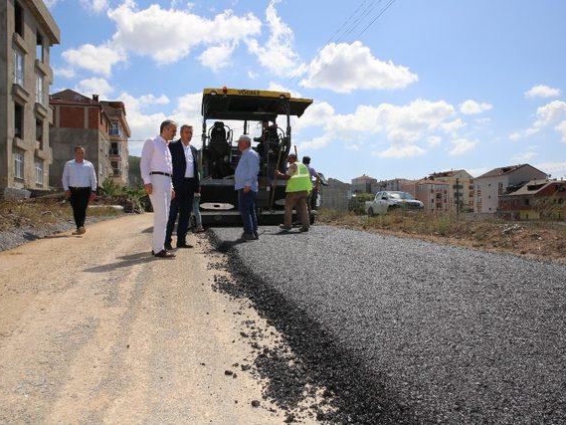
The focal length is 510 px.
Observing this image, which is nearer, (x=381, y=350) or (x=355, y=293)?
(x=381, y=350)

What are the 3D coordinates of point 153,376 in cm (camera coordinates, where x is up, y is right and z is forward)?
(-88, -69, 271)

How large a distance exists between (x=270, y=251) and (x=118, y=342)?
3.39 m

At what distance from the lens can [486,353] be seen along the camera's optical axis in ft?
8.80

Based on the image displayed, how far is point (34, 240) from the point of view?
8272 millimetres

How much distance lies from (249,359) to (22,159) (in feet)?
83.7

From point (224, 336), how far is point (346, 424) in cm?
132

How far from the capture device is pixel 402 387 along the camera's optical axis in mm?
2390

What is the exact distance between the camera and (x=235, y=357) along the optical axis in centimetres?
305

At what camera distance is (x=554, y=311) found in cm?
347

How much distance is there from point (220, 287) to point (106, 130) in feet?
197

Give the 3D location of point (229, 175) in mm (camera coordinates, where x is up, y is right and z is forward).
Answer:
(808, -1178, 11112)

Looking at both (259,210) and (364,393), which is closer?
(364,393)

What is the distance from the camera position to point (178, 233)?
7.27 metres

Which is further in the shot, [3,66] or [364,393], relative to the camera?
[3,66]

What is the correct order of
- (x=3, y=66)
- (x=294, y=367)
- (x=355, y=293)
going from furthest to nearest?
(x=3, y=66) → (x=355, y=293) → (x=294, y=367)

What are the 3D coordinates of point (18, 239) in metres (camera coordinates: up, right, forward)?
(-0.42, -4.14, 7.98)

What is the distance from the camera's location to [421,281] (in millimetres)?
4521

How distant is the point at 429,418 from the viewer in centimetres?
212

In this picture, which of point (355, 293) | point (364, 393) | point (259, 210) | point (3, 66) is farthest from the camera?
point (3, 66)

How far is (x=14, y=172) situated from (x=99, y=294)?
22.2 meters

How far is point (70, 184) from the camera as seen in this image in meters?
9.09

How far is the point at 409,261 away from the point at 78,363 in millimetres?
3856
